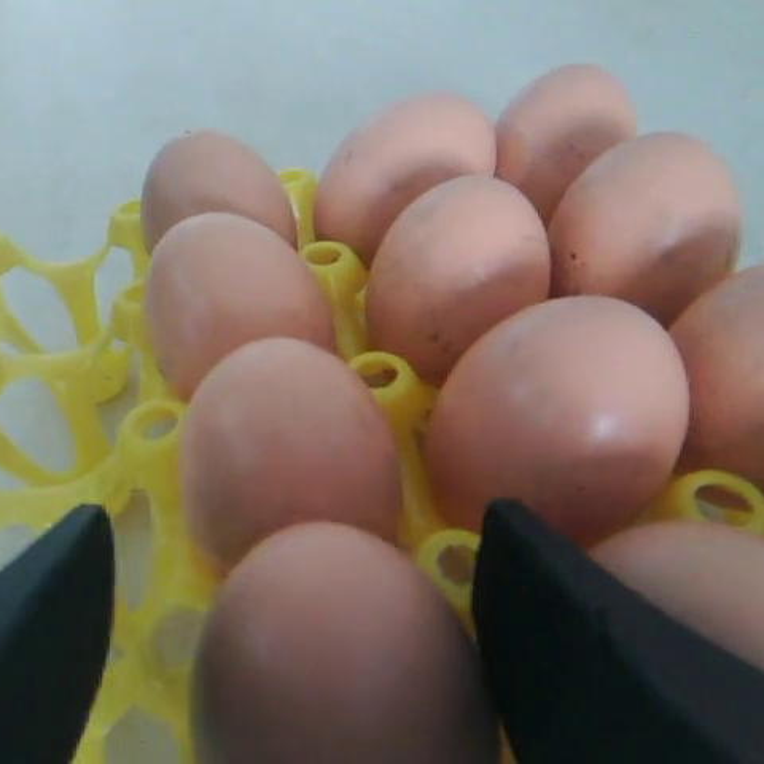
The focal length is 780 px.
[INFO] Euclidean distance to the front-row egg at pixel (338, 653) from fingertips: 26 millimeters
